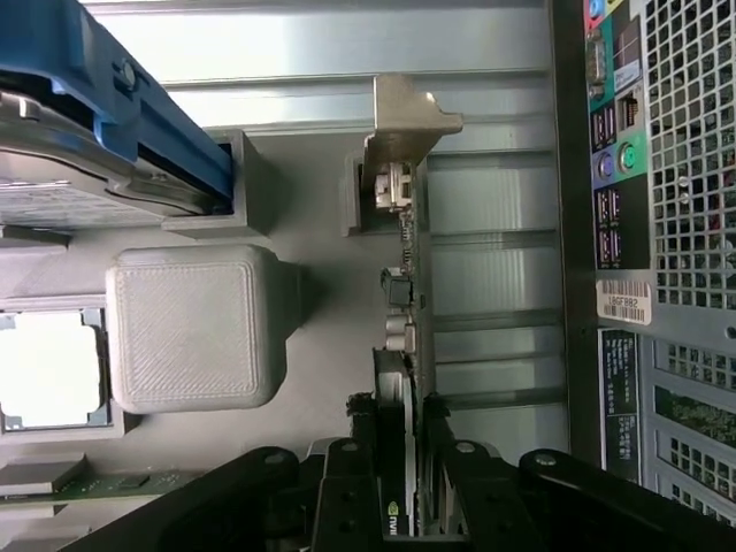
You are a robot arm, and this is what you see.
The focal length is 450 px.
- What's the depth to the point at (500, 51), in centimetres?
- About 21.9 cm.
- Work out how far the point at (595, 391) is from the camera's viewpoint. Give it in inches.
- Its depth is about 8.2 in.
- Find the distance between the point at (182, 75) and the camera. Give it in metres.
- About 0.218 m.
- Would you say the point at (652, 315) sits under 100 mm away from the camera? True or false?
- False
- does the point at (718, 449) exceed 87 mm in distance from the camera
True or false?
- True
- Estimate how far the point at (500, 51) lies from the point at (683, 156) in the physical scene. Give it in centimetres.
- I'd say 10.6 cm.
